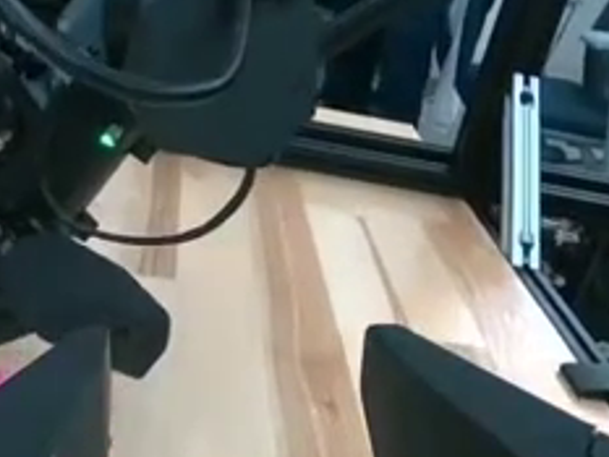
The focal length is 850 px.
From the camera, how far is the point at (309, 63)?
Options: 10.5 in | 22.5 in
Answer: 10.5 in
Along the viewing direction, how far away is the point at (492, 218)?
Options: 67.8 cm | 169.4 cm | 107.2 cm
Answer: 67.8 cm
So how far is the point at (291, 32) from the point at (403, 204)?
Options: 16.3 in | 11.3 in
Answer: 16.3 in
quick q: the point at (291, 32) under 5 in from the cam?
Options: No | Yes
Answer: No
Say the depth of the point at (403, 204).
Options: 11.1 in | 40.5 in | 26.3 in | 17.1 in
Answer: 26.3 in
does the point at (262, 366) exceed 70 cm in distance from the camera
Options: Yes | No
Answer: No
